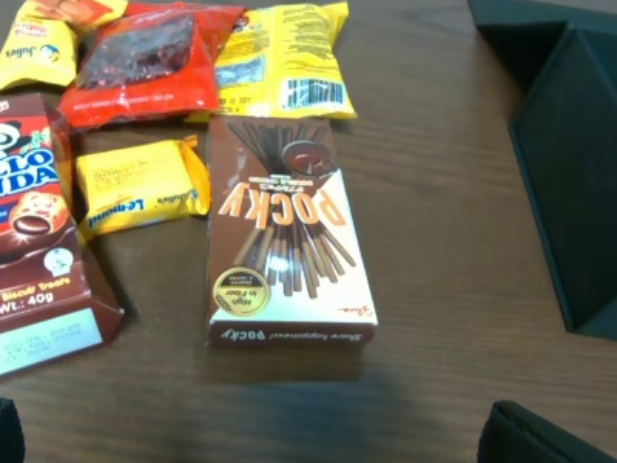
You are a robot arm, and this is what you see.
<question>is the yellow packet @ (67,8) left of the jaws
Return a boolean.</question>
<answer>True</answer>
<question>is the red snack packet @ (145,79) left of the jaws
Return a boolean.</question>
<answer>True</answer>
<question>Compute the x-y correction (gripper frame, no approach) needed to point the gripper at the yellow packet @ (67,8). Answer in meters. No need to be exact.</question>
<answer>0.13 m to the left / 0.07 m up.</answer>
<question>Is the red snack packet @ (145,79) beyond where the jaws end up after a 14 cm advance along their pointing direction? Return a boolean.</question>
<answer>True</answer>
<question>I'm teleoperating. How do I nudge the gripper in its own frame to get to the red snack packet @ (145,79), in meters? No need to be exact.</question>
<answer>0.06 m to the left / 0.03 m up / 0.25 m forward.</answer>
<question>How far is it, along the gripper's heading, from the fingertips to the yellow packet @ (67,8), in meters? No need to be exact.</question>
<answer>About 0.33 m.</answer>
